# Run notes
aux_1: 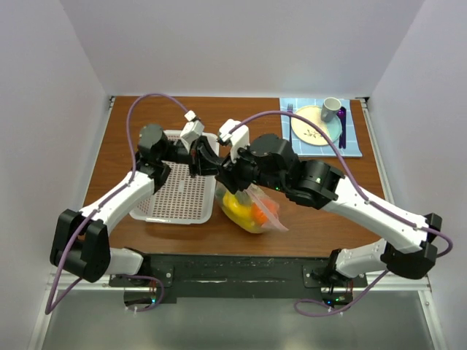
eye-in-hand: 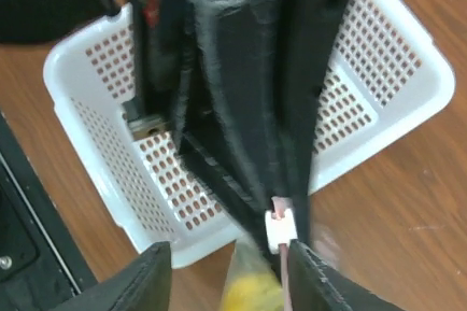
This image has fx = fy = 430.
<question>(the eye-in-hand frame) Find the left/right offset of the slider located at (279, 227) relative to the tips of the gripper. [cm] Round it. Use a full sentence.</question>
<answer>Lining my fingers up with the slider located at (279, 227) takes a sideways move of 2 centimeters to the right.</answer>
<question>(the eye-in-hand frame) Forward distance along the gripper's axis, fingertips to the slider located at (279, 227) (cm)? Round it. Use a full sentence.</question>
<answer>The axial distance from the jaws to the slider located at (279, 227) is 2 centimeters.</answer>
